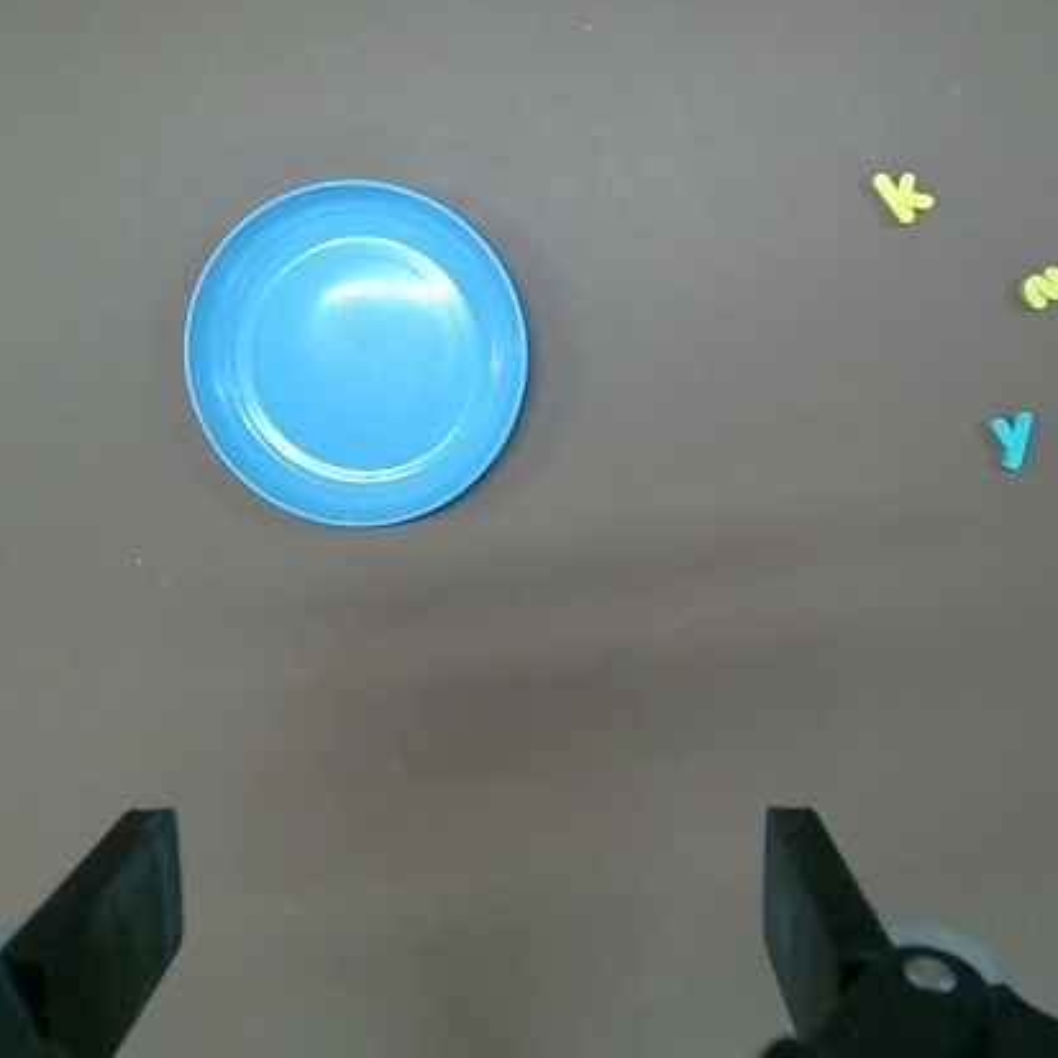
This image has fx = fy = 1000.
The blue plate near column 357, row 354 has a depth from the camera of 588 mm.
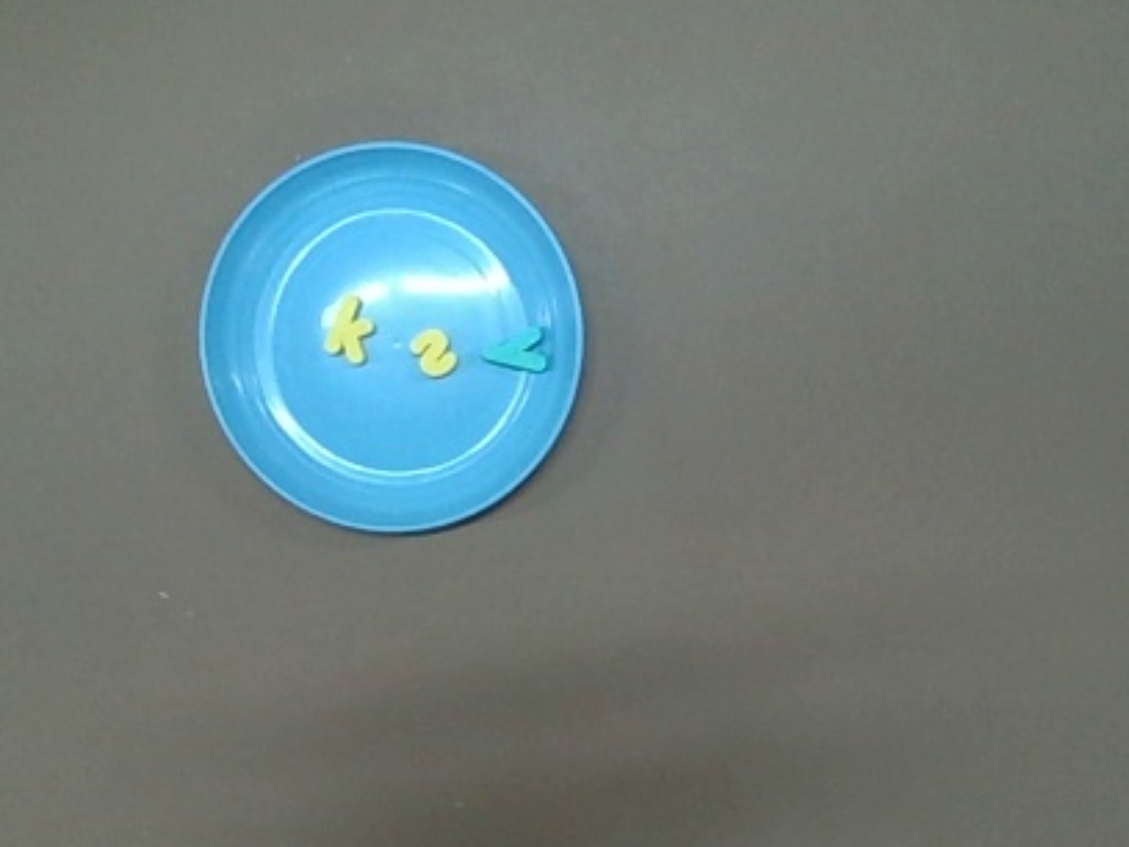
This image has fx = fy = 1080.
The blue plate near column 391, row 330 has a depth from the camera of 569 mm.
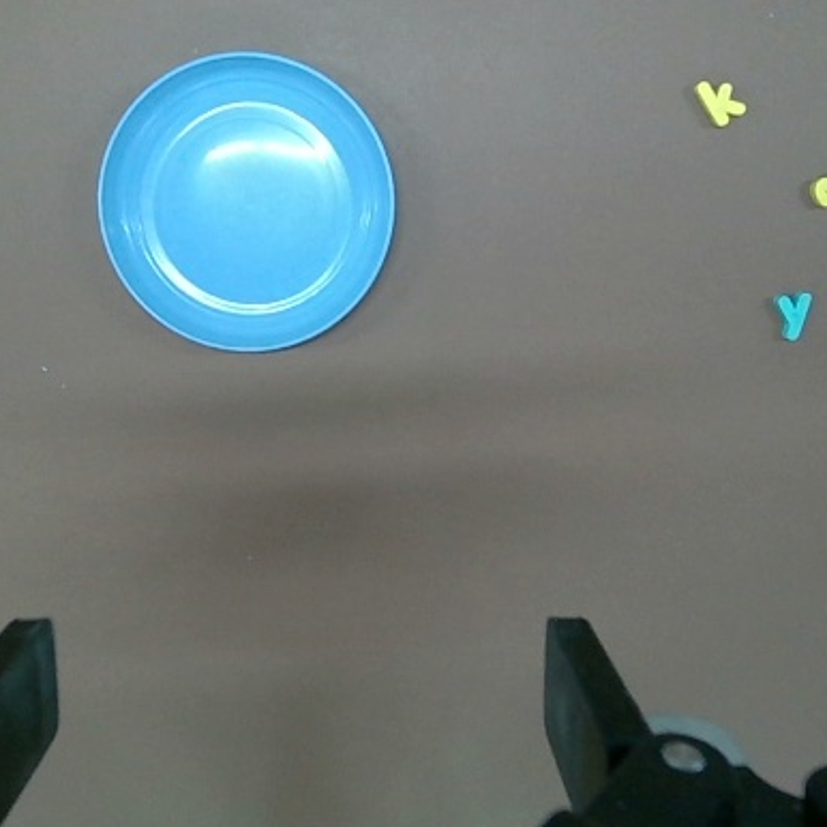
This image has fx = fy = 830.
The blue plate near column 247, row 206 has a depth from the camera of 572 mm.
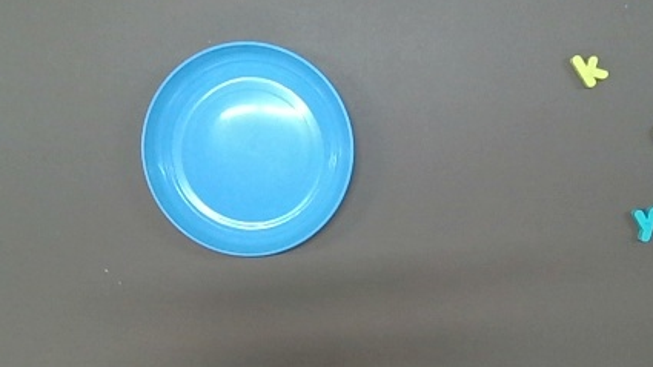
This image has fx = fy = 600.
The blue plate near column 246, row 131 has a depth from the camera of 569 mm.
